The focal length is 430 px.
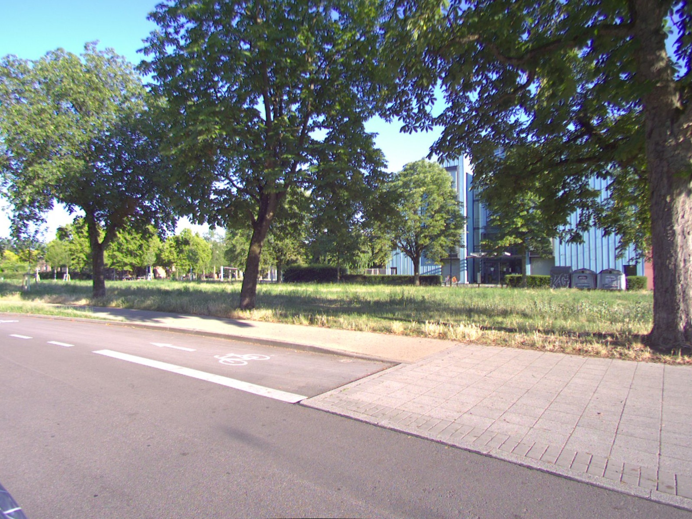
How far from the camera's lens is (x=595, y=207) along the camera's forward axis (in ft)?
41.2

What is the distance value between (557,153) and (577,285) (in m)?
21.2

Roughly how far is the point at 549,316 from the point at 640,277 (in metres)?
27.3

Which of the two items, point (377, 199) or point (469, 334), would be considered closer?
point (469, 334)

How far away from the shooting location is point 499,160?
11824mm

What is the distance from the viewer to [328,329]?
9.58m

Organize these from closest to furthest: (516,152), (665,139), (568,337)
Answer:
1. (665,139)
2. (568,337)
3. (516,152)

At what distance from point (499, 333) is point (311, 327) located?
400cm

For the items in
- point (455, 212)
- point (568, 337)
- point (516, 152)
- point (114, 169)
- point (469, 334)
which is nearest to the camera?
point (568, 337)

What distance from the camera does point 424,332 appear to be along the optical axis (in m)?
8.88

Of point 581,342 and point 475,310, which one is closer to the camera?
point 581,342

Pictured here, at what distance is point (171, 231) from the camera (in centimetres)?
2138

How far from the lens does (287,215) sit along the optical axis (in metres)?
15.1

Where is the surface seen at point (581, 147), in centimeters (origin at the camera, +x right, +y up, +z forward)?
(568, 262, 1079)

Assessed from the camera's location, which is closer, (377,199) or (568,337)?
(568,337)

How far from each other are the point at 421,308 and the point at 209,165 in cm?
807

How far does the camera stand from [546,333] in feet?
26.6

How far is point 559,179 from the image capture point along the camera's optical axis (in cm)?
1056

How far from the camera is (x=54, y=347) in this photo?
8.03m

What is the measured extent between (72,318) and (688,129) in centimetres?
1502

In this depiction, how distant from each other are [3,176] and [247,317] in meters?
11.8

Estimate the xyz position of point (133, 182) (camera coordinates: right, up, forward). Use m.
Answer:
(-8.71, 3.07, 17.19)

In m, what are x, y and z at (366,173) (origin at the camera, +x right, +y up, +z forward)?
(0.62, 2.49, 12.83)
